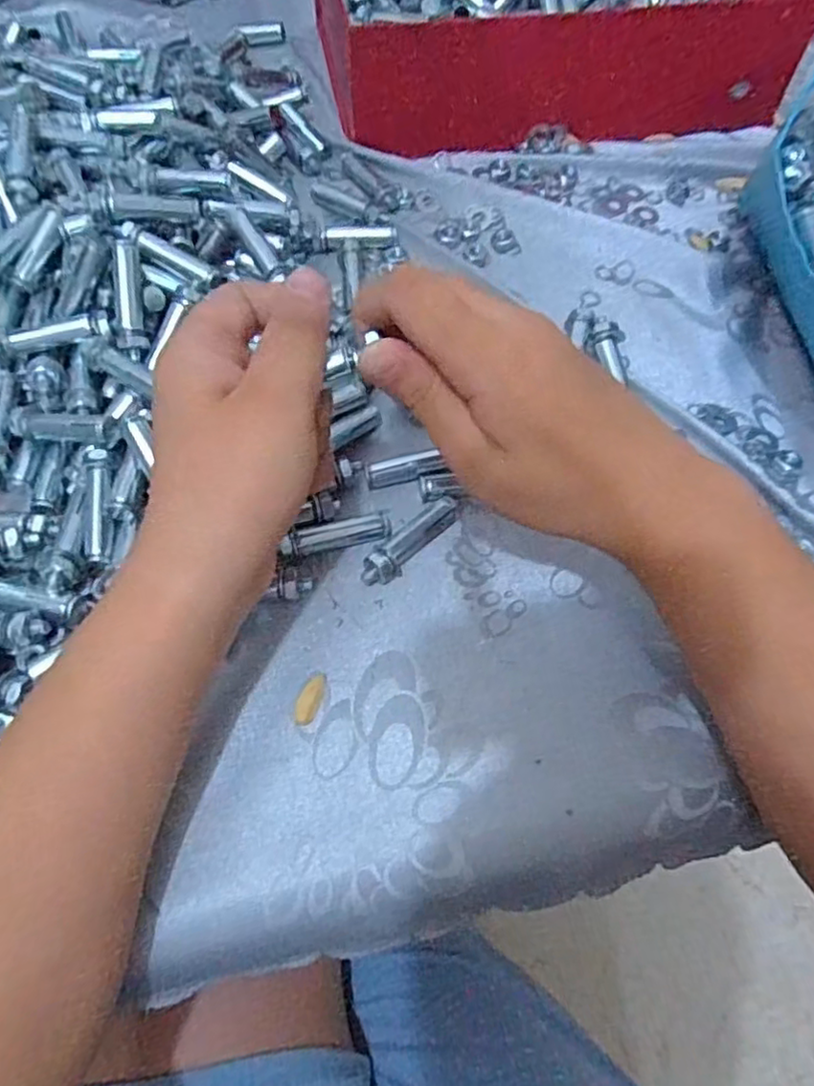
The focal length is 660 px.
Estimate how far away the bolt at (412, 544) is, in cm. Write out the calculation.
Opposite edges: (364, 583), (454, 499)
Actual size ≈ 5.5 cm
Size in pixels = √((454 − 364)² + (583 − 499)²) = 123 px
Distance from the camera = focal length × actual size / size in pixels = 660 × 5.5 / 123 = 29.5 cm
